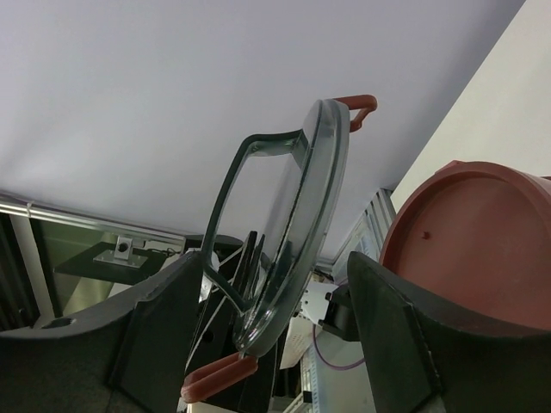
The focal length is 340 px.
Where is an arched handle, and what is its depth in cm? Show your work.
Location: (228, 370)
Edge pixels: (212, 363), (225, 388)
Apparent span = √((225 − 212)² + (388 − 363)²) = 28 px
True span ≈ 1.4 cm
Depth = focal length × true span ÷ apparent span = 340 × 1.4 ÷ 28 = 17.0 cm
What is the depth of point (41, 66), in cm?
59.9
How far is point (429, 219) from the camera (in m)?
0.238
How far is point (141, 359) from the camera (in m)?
0.080
